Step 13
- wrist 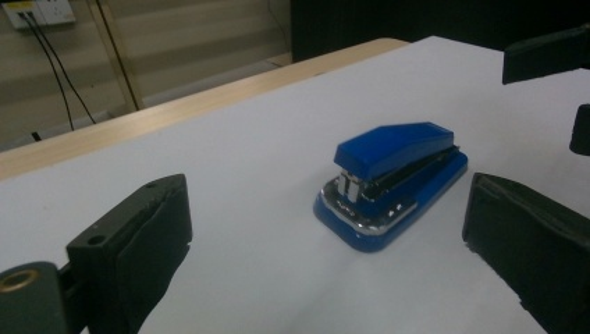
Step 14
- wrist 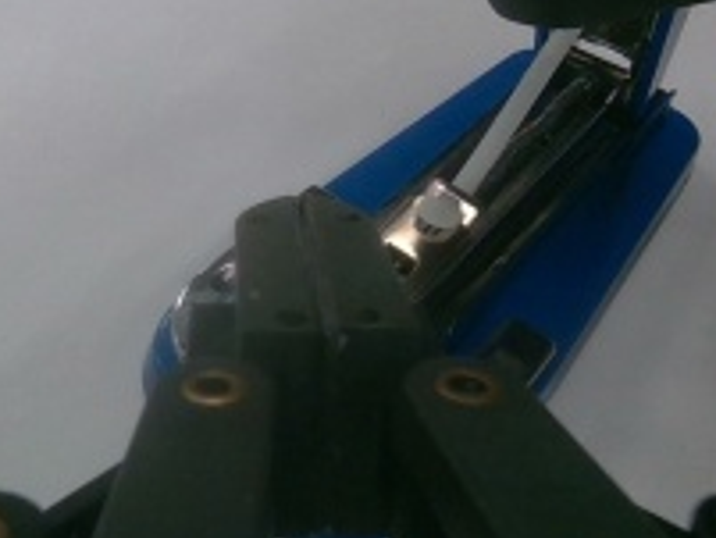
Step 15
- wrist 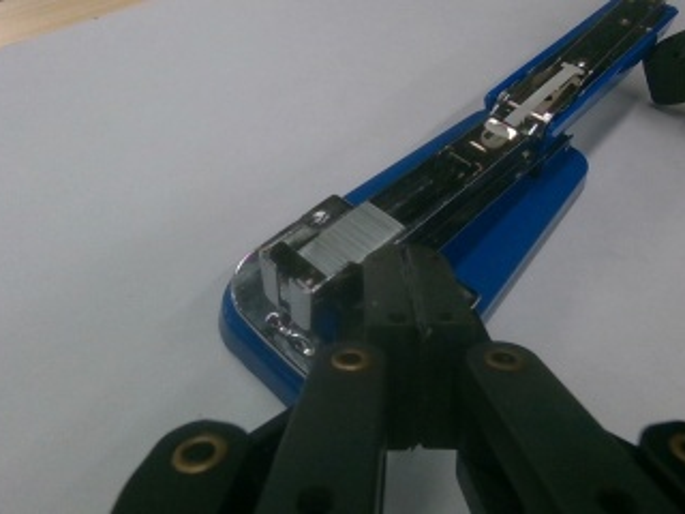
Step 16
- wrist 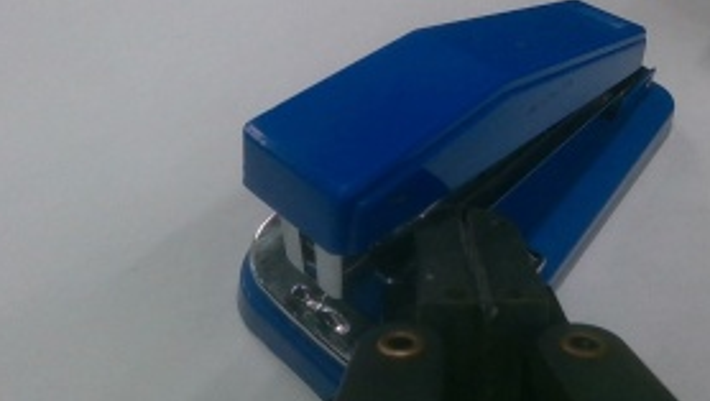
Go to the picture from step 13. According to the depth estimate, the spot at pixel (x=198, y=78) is 1.478 m from the camera.
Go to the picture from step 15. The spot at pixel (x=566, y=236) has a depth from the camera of 0.153 m.
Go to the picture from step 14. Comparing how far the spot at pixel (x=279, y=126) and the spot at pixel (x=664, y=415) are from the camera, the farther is the spot at pixel (x=279, y=126).
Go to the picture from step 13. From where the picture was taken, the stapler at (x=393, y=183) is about 0.200 m away.
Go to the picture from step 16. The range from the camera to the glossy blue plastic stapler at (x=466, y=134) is 0.078 m.
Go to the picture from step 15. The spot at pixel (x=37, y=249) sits 0.142 m from the camera.
